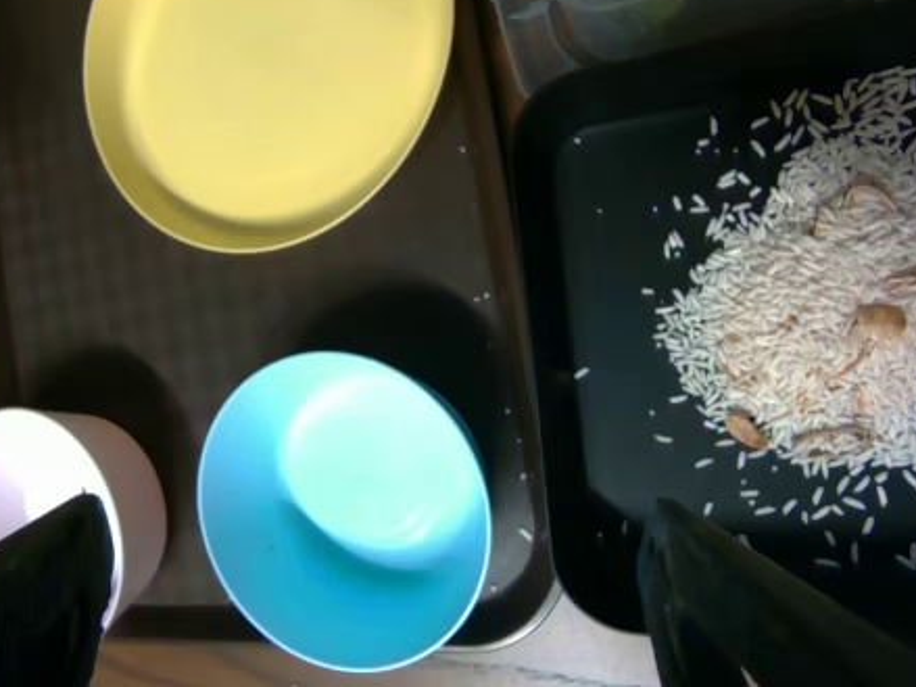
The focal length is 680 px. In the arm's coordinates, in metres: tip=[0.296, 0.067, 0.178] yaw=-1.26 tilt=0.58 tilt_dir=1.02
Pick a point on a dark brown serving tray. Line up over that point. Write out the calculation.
Dark brown serving tray: pixel (130, 322)
Spot straight below the gripper: (546, 403)
Error right in the image: about -0.209 m
Error up in the image: about 0.026 m
Image right, in the arm's axes = (cos(yaw), sin(yaw)) = (cos(-1.26), sin(-1.26)) = (0.306, -0.952)
Image up, in the arm's axes = (-sin(yaw), cos(yaw)) = (0.952, 0.306)
Move = error right * image right + error up * image up = -0.209 * (0.306, -0.952) + 0.026 * (0.952, 0.306) = (-0.039, 0.207) m
Goal = tip + move = (0.296, 0.067) + (-0.039, 0.207) = (0.257, 0.274) m
Length of the move = sqrt((-0.039)^2 + 0.207^2) = 0.211 m
Lined up to begin with (within 0.02 m)? 0.211 >= 0.02, so no
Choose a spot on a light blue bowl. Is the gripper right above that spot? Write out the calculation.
Light blue bowl: pixel (343, 500)
Spot straight below the gripper: (546, 403)
Error right in the image: about -0.087 m
Error up in the image: about -0.050 m
Image right, in the arm's axes = (cos(yaw), sin(yaw)) = (cos(-1.26), sin(-1.26)) = (0.306, -0.952)
Image up, in the arm's axes = (-sin(yaw), cos(yaw)) = (0.952, 0.306)
Move = error right * image right + error up * image up = -0.087 * (0.306, -0.952) + (-0.050) * (0.952, 0.306) = (-0.074, 0.068) m
Goal = tip + move = (0.296, 0.067) + (-0.074, 0.068) = (0.222, 0.135) m
Length of the move = sqrt((-0.074)^2 + 0.068^2) = 0.100 m
Lined up (within 0.02 m)? 0.100 >= 0.02, so no
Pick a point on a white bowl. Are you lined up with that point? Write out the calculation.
White bowl: pixel (32, 458)
Spot straight below the gripper: (546, 403)
Error right in the image: about -0.253 m
Error up in the image: about -0.044 m
Image right, in the arm's axes = (cos(yaw), sin(yaw)) = (cos(-1.26), sin(-1.26)) = (0.306, -0.952)
Image up, in the arm's axes = (-sin(yaw), cos(yaw)) = (0.952, 0.306)
Move = error right * image right + error up * image up = -0.253 * (0.306, -0.952) + (-0.044) * (0.952, 0.306) = (-0.119, 0.227) m
Goal = tip + move = (0.296, 0.067) + (-0.119, 0.227) = (0.177, 0.294) m
Length of the move = sqrt((-0.119)^2 + 0.227^2) = 0.256 m
Lined up (within 0.02 m)? 0.256 >= 0.02, so no
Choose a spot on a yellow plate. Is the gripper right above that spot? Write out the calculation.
Yellow plate: pixel (270, 38)
Spot straight below the gripper: (546, 403)
Error right in the image: about -0.125 m
Error up in the image: about 0.157 m
Image right, in the arm's axes = (cos(yaw), sin(yaw)) = (cos(-1.26), sin(-1.26)) = (0.306, -0.952)
Image up, in the arm's axes = (-sin(yaw), cos(yaw)) = (0.952, 0.306)
Move = error right * image right + error up * image up = -0.125 * (0.306, -0.952) + 0.157 * (0.952, 0.306) = (0.111, 0.167) m
Goal = tip + move = (0.296, 0.067) + (0.111, 0.167) = (0.407, 0.234) m
Length of the move = sqrt(0.111^2 + 0.167^2) = 0.201 m
Lined up (within 0.02 m)? 0.201 >= 0.02, so no
